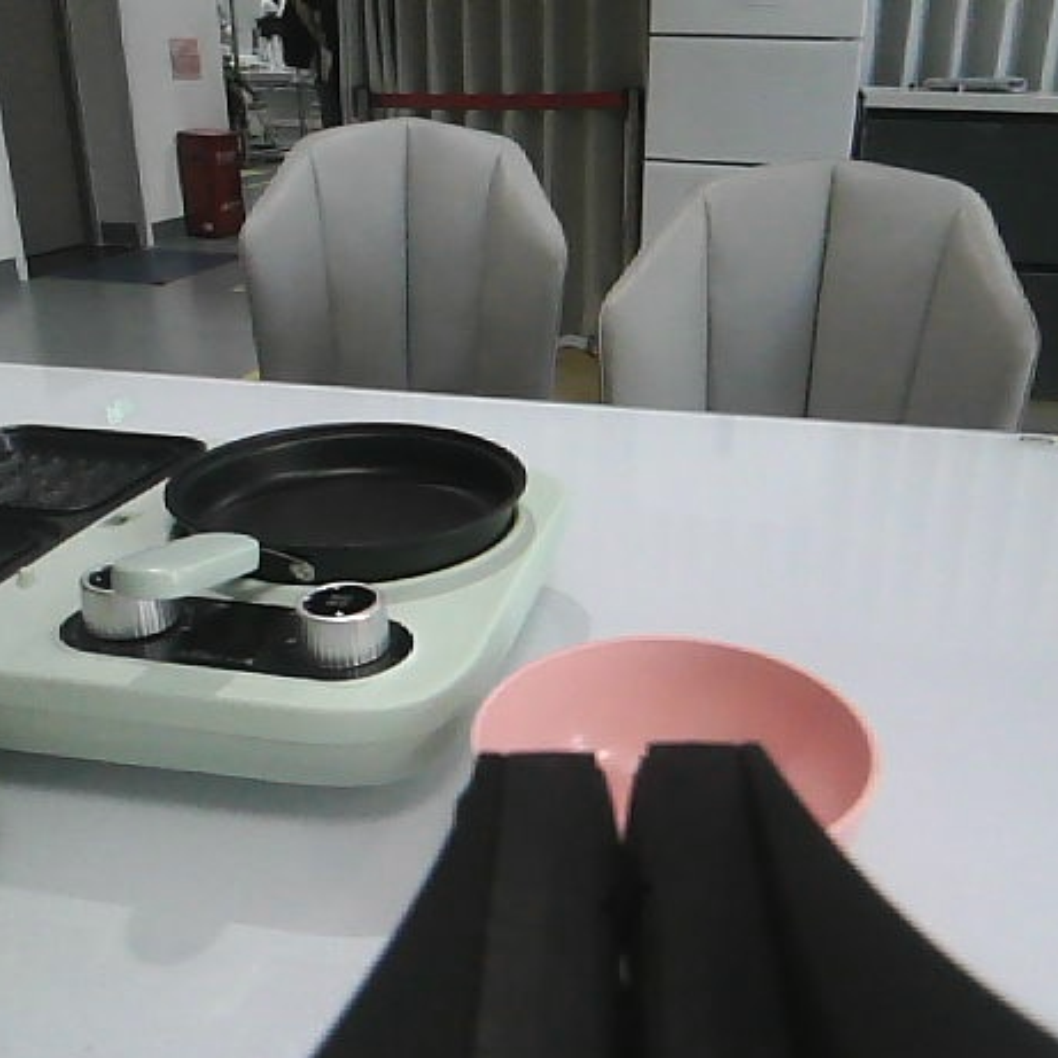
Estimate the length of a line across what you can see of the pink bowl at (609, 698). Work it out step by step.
Real size ≈ 13.0 cm
Edges: (479, 714), (872, 747)
Size in the image = √((872 - 479)² + (747 - 714)²) = 394 px
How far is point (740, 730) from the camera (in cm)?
42.1
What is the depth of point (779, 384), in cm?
134.2
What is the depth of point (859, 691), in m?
0.515
